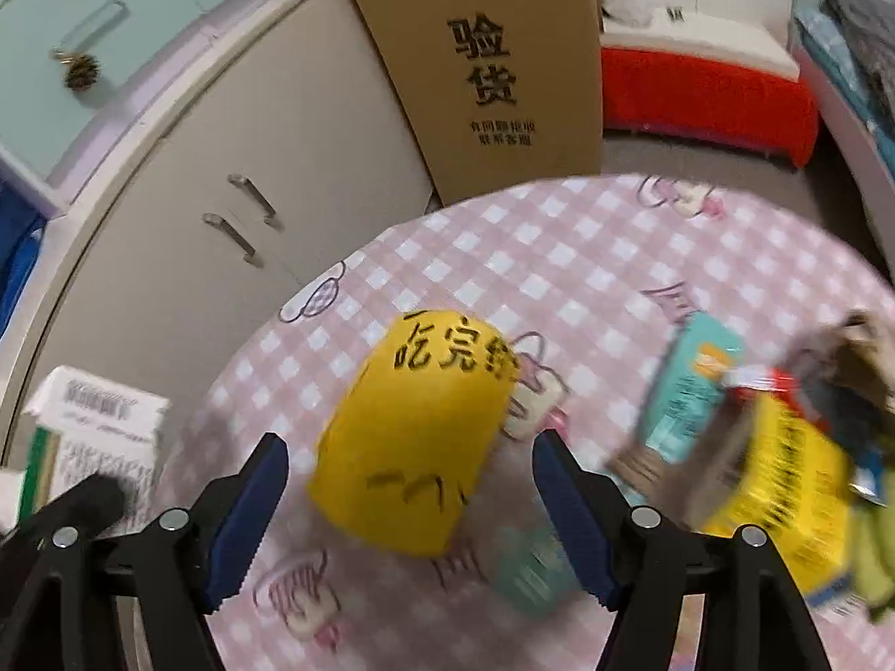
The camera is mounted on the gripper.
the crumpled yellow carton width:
0.06 m.
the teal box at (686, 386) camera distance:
0.14 m.
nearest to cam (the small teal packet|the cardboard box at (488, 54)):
The small teal packet.
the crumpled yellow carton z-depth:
0.14 m.
